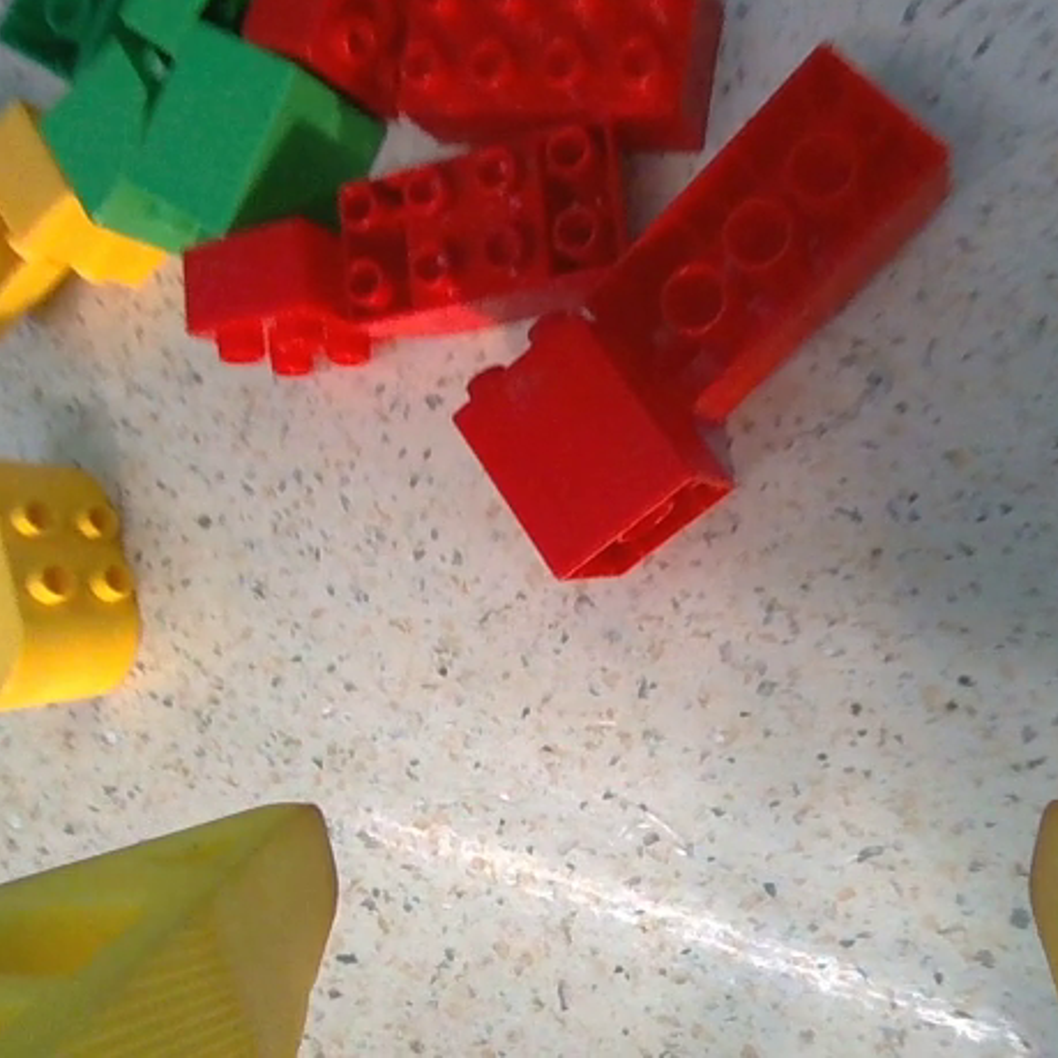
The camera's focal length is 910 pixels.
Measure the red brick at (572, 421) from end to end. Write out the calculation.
True span ≈ 4.5 cm
Edge pixels: (523, 356), (661, 541)
Span in the image = √((661 − 523)² + (541 − 356)²) = 231 px
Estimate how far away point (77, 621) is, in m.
0.212
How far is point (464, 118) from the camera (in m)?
0.189
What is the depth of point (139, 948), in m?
0.063
